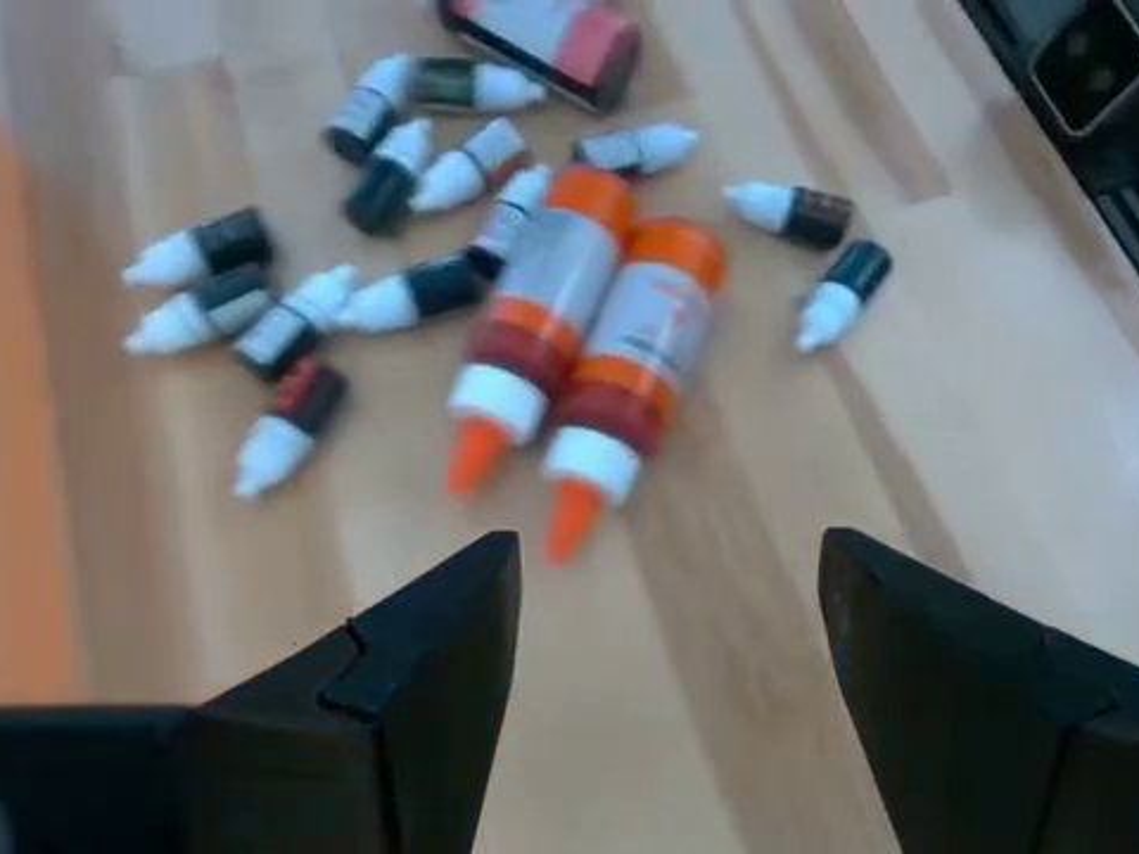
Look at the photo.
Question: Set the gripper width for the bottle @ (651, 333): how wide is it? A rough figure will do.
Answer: approx. 33 mm

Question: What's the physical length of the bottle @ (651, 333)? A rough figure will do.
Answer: approx. 119 mm

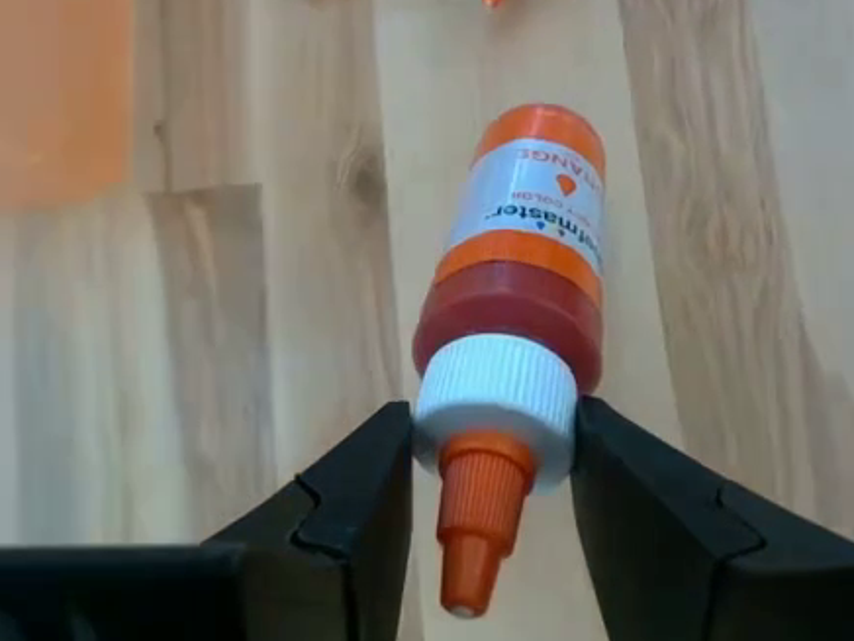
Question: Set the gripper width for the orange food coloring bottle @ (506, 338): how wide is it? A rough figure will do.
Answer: approx. 31 mm

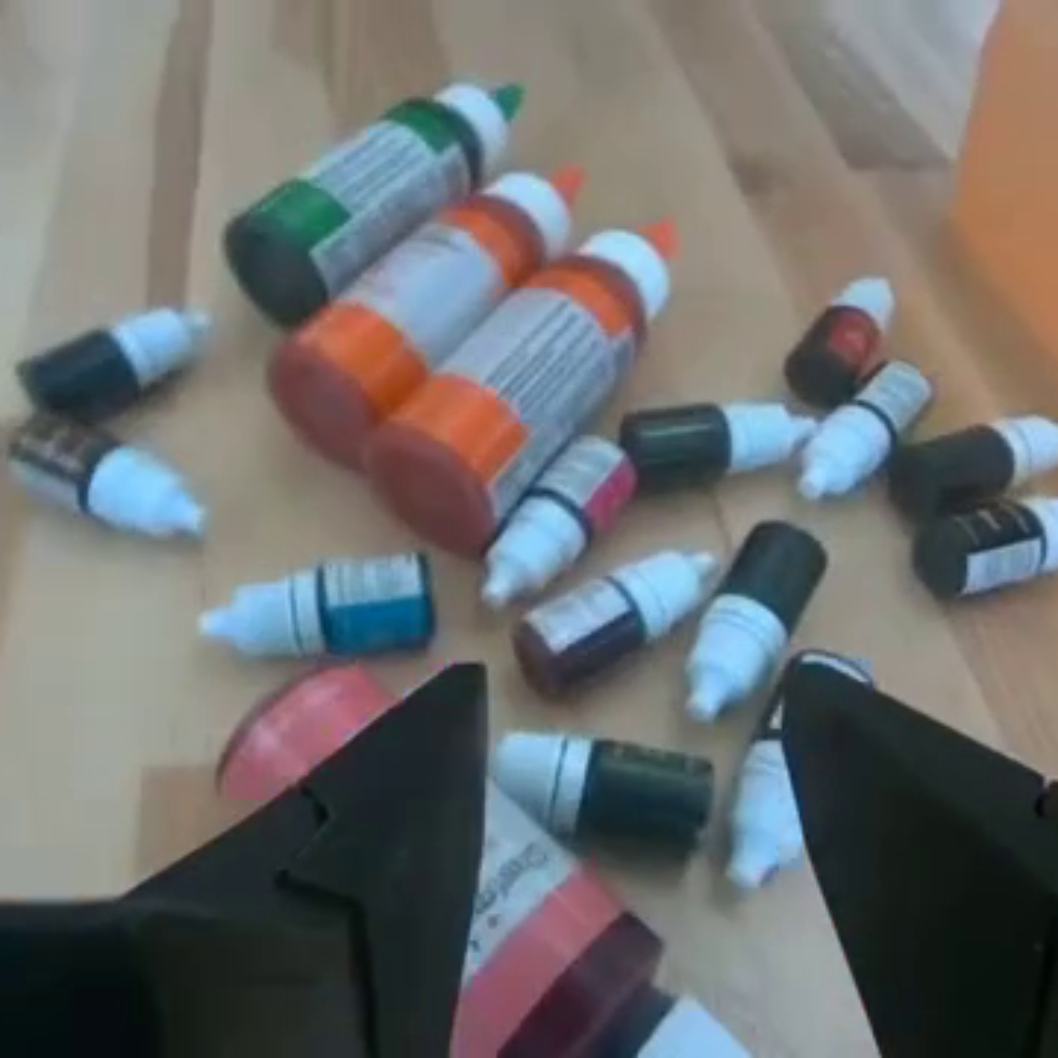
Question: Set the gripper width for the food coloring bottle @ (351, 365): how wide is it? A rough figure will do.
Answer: approx. 27 mm

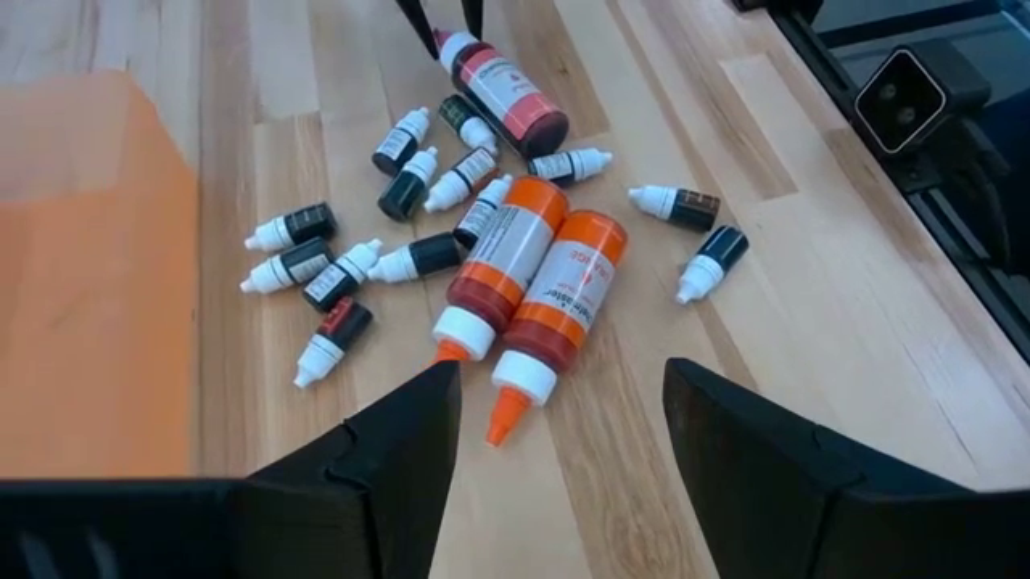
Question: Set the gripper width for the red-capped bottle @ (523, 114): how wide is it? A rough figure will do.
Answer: approx. 32 mm

